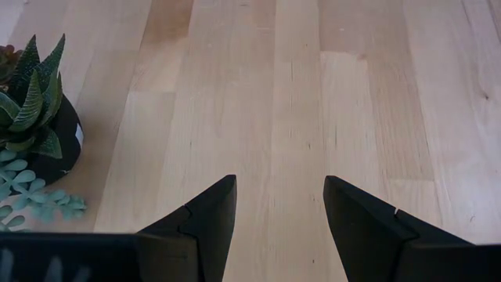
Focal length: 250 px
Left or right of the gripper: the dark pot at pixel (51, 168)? left
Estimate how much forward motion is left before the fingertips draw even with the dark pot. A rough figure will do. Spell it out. seven centimetres
